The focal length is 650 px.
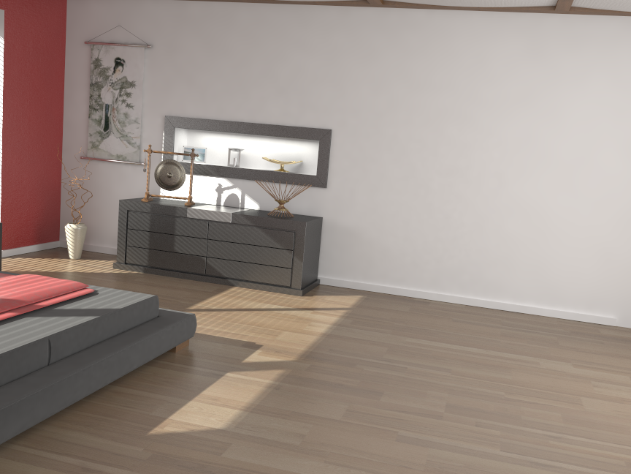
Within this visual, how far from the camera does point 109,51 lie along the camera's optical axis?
6.13 m

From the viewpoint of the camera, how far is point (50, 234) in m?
6.38

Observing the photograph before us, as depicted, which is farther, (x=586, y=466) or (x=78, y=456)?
(x=586, y=466)

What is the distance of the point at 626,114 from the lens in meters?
4.99

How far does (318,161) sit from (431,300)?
5.10 feet

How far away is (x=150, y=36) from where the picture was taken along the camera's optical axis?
6.02 metres

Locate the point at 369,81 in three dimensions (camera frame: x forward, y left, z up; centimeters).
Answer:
(551, -46, 132)

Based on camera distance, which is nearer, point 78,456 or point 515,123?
point 78,456

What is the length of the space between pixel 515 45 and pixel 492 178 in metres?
1.07

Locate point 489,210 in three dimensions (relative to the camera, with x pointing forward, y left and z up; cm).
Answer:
(535, -145, 22)

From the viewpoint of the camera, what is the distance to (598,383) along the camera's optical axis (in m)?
3.71

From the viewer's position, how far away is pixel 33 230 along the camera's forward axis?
20.2 ft

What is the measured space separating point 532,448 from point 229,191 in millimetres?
3865

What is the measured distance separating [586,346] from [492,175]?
157 cm

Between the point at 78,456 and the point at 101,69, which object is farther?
the point at 101,69

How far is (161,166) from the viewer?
5.73 metres

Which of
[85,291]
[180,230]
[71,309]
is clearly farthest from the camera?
[180,230]

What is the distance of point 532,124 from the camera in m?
5.19

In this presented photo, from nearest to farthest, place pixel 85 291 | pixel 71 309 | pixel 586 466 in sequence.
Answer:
pixel 586 466 → pixel 71 309 → pixel 85 291

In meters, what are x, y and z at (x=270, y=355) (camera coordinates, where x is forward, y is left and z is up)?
(3.72, 0.26, -0.68)

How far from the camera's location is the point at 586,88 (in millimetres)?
5050

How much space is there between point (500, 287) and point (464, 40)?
206 cm

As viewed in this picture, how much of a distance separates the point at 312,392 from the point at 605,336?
8.91 ft
